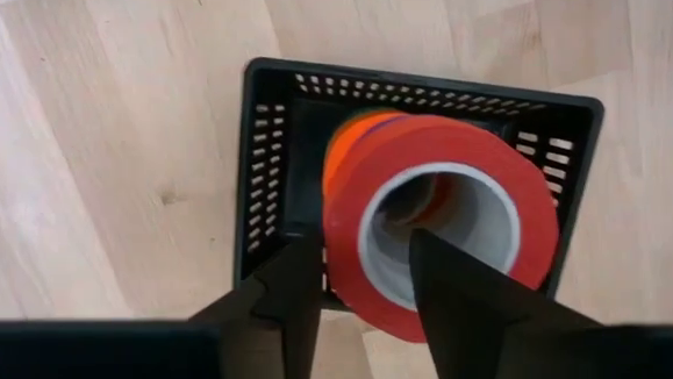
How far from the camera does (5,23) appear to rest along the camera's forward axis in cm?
20.0

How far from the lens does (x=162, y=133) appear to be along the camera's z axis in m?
0.214

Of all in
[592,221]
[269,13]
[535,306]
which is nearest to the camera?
[535,306]

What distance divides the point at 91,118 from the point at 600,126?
25.8cm

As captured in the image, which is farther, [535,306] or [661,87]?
[661,87]

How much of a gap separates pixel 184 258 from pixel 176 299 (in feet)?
0.094

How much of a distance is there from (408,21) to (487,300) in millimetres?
174

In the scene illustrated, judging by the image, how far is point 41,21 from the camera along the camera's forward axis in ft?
0.657

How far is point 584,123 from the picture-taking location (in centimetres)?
16.2

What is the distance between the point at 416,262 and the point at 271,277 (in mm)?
42

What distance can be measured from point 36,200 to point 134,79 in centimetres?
9.6

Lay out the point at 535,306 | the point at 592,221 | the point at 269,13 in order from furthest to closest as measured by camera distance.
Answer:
the point at 592,221 → the point at 269,13 → the point at 535,306

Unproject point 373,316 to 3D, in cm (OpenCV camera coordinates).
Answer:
(1.0, 3.4, 10.0)

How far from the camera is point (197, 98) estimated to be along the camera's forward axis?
0.210 meters

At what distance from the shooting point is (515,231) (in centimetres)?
10.0

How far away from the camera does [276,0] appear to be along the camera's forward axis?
0.649ft

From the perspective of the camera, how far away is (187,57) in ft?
0.671

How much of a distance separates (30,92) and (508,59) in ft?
0.877

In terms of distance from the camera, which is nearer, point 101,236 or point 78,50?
point 78,50

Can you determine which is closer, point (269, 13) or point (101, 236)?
point (269, 13)

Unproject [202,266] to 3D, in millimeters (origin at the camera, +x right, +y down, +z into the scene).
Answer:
(-82, 48, 233)

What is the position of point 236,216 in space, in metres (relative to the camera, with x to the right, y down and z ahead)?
(-0.043, 0.012, 0.164)

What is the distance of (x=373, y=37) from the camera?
0.664 feet
